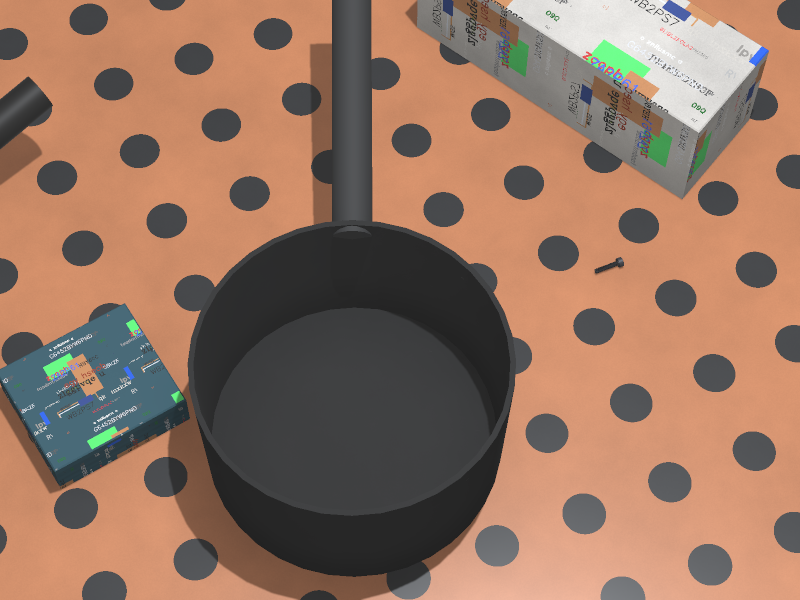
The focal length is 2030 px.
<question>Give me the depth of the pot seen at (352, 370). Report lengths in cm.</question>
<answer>I'd say 114.9 centimetres.</answer>
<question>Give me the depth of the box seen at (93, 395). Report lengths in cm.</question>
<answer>I'd say 111.7 centimetres.</answer>
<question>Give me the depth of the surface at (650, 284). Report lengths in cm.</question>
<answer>I'd say 118.1 centimetres.</answer>
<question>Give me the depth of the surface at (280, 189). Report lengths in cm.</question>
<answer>I'd say 120.9 centimetres.</answer>
